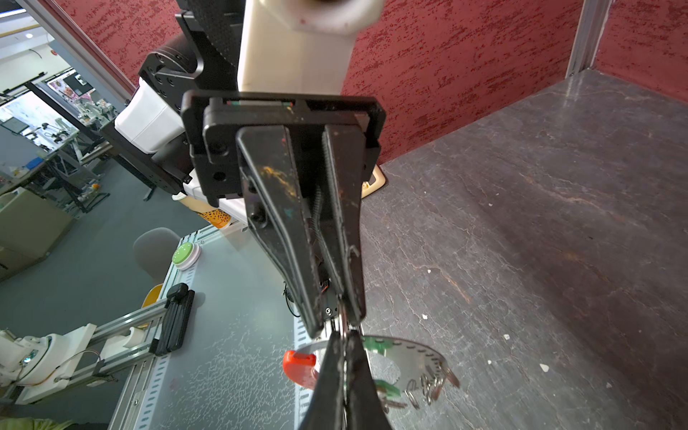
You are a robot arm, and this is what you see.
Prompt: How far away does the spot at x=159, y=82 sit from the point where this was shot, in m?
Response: Its depth is about 0.198 m.

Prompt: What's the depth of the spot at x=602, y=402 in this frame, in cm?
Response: 28.3 cm from the camera.

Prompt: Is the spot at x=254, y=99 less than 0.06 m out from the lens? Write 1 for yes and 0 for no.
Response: 0

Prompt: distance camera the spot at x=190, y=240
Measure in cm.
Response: Estimated at 83.9 cm.

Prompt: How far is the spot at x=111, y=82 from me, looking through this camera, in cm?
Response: Maybe 50.4 cm.

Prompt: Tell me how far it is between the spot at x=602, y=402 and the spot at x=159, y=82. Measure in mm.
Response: Estimated: 559 mm.

